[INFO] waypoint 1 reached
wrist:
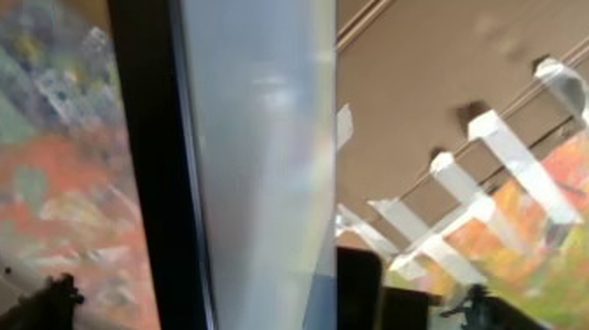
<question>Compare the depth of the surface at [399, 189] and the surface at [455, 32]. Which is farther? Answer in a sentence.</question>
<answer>Between the surface at [399, 189] and the surface at [455, 32], the more distant from the lens is the surface at [399, 189].</answer>
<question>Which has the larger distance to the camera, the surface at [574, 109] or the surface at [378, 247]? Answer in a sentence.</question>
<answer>For the surface at [574, 109] versus the surface at [378, 247], the deeper object is the surface at [378, 247].</answer>
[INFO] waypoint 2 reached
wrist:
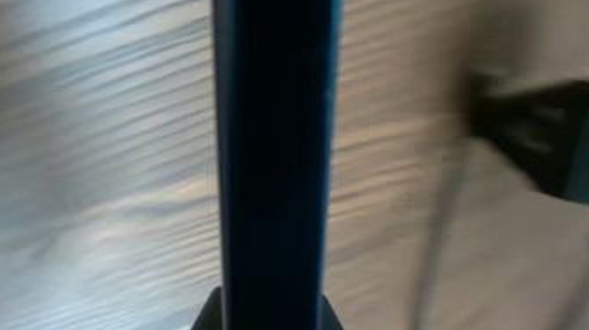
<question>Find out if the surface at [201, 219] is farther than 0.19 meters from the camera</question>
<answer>Yes</answer>
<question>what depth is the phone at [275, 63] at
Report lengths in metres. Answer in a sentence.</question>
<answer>The z-distance from the camera to the phone at [275, 63] is 0.050 meters.</answer>
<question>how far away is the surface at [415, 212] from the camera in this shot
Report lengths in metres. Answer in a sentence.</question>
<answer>Relative to the camera, the surface at [415, 212] sits at a depth of 0.388 meters.</answer>
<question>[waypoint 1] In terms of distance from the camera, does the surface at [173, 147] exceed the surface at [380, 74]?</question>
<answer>No</answer>
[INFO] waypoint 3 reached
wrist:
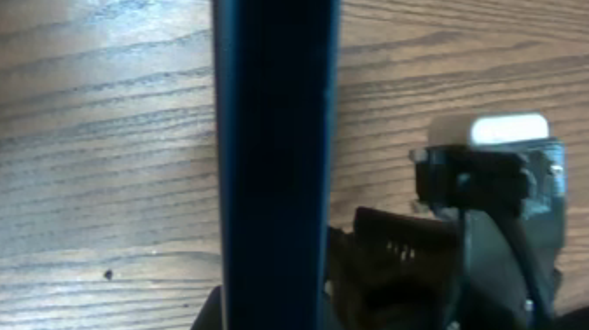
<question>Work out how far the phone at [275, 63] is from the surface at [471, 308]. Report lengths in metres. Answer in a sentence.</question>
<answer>The 3D distance between the phone at [275, 63] and the surface at [471, 308] comes to 0.188 meters.</answer>
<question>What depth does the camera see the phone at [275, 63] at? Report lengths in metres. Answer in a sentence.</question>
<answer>From the lens, the phone at [275, 63] is about 0.049 meters away.</answer>
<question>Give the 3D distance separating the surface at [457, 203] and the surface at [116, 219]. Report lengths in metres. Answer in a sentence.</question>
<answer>The direct distance between the surface at [457, 203] and the surface at [116, 219] works out to 0.159 meters.</answer>
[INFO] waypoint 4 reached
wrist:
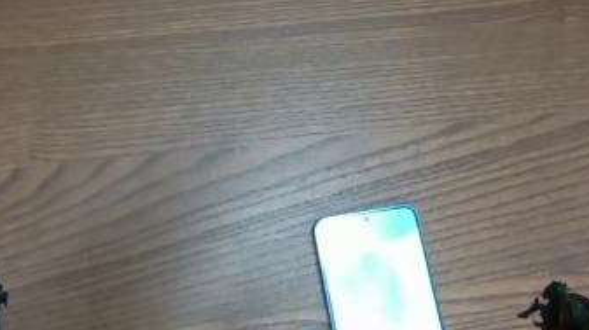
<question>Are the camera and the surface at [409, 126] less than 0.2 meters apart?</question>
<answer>No</answer>
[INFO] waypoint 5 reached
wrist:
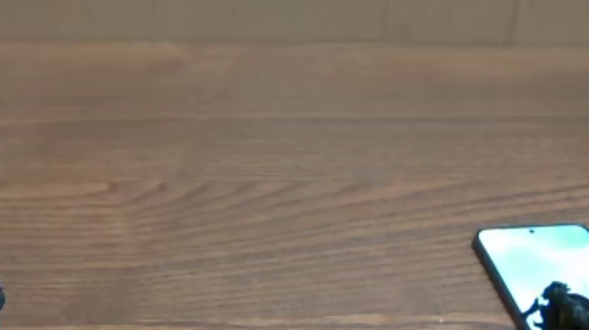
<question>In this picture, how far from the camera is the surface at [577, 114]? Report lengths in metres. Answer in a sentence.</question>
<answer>The depth of the surface at [577, 114] is 0.512 meters.</answer>
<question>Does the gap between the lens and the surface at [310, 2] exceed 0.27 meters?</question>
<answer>Yes</answer>
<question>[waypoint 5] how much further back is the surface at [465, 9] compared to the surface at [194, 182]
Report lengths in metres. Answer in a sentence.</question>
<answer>From the camera, the surface at [465, 9] is more distant than the surface at [194, 182] by 0.215 meters.</answer>
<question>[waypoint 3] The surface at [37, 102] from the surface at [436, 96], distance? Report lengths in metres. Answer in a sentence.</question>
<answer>The surface at [37, 102] and the surface at [436, 96] sit about 0.222 meters from each other.</answer>
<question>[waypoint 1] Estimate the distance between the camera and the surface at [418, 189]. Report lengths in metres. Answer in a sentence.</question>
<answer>The range from the camera to the surface at [418, 189] is 1.136 meters.</answer>
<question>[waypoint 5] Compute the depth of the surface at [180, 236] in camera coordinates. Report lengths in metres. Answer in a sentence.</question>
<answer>From the look of it, the surface at [180, 236] is 0.356 meters from the camera.</answer>
